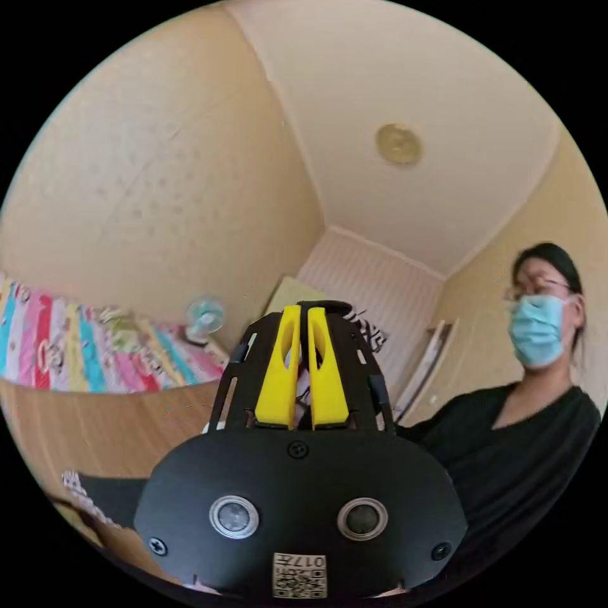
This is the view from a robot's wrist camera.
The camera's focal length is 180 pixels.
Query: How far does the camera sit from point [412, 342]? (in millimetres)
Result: about 2499 mm
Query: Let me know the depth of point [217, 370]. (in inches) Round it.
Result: about 50 in
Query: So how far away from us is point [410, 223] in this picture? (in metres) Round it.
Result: about 2.10 m
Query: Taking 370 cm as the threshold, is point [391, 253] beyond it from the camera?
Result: no
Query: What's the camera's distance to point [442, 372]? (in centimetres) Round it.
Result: about 141 cm
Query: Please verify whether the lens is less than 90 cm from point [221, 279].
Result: no
